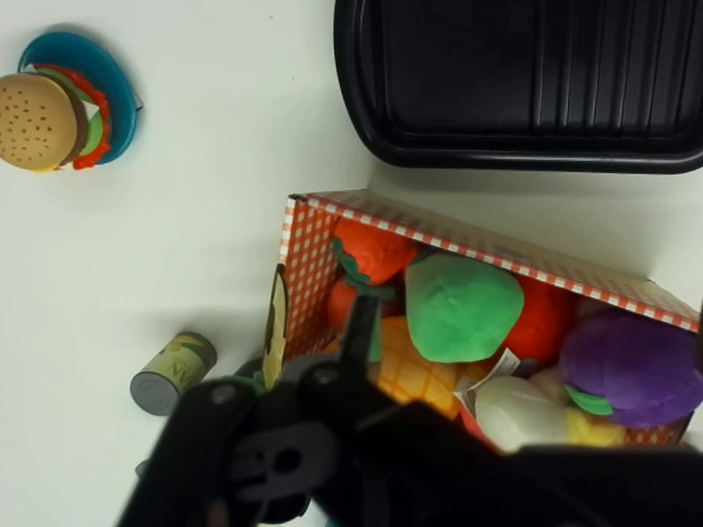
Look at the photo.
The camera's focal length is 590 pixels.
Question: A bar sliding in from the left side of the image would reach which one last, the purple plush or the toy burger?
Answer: The purple plush.

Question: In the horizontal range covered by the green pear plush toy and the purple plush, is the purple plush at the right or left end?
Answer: Right.

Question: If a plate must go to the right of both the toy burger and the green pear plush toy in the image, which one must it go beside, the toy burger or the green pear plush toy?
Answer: The green pear plush toy.

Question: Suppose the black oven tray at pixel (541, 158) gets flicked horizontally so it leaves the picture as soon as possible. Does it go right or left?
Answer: Right.

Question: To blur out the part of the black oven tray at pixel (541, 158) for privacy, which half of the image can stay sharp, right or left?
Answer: Left.

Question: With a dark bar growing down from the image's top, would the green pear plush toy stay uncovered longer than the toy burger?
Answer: Yes.

